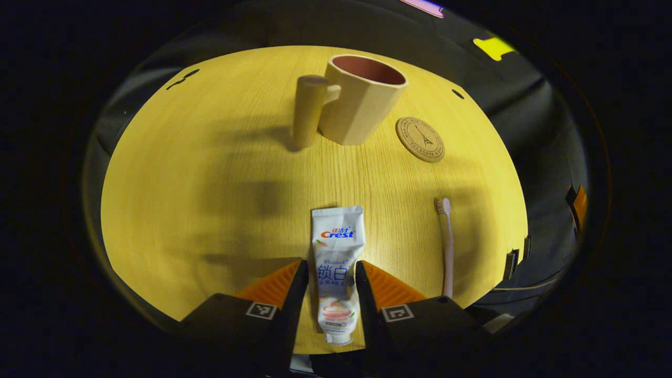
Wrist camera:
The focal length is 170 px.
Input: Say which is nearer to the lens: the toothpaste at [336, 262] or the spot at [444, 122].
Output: The toothpaste at [336, 262]
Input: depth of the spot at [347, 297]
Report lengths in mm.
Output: 127 mm
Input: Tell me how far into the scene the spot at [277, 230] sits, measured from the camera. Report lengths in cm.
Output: 16.0 cm
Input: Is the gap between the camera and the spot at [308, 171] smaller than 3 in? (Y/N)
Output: N
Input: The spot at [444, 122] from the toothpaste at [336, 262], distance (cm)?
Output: 34.8 cm
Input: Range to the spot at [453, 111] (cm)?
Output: 29.0 cm
